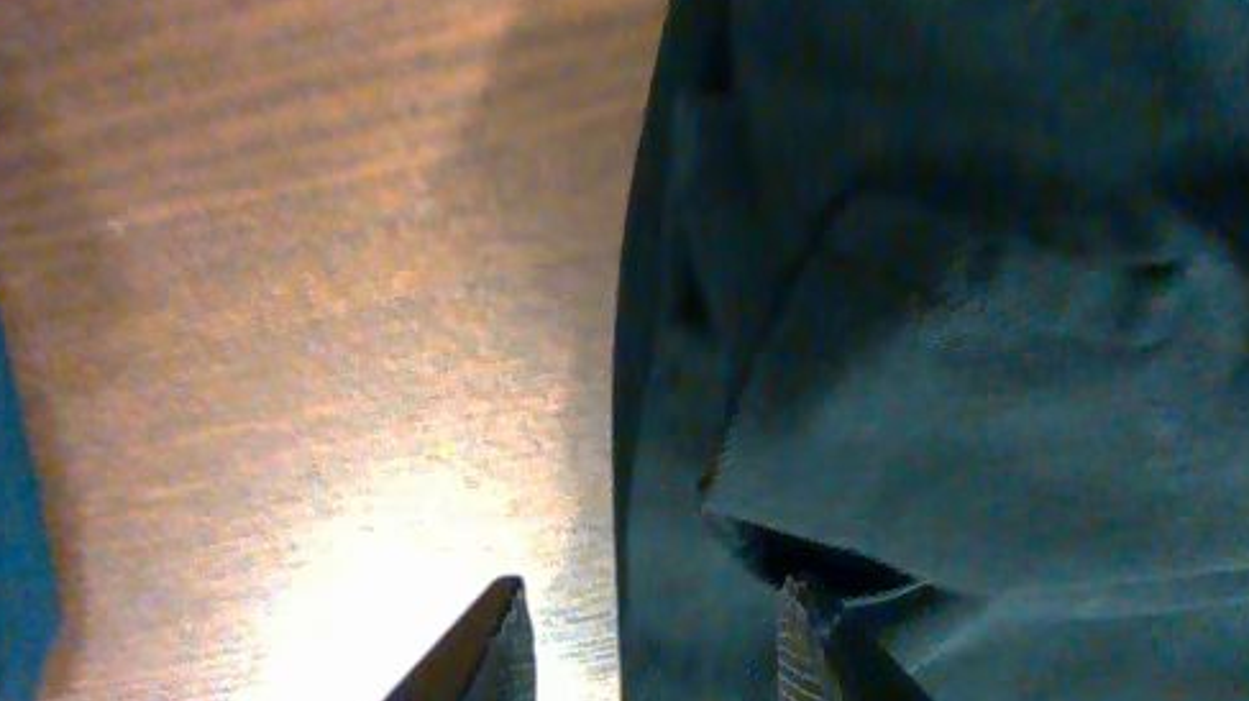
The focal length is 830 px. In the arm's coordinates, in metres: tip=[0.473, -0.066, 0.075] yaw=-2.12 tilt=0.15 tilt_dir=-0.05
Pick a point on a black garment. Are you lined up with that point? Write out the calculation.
Black garment: pixel (1050, 326)
Where the gripper would land: (683, 383)
Offset right in the image ≈ 0.062 m
Offset up in the image ≈ 0.017 m
Image right, in the arm's axes = (cos(yaw), sin(yaw)) = (cos(-2.12), sin(-2.12)) = (-0.522, -0.853)
Image up, in the arm's axes = (-sin(yaw), cos(yaw)) = (0.853, -0.522)
Move = offset right × image right + offset up × image up = 0.062 × (-0.522, -0.853) + 0.017 × (0.853, -0.522) = (-0.018, -0.062) m
Goal = tip + move = (0.473, -0.066) + (-0.018, -0.062) = (0.455, -0.128) m
Length of the move = √((-0.018)² + (-0.062)²) = 0.065 m
Lined up (within 0.02 m)? 0.065 ≥ 0.02, so no
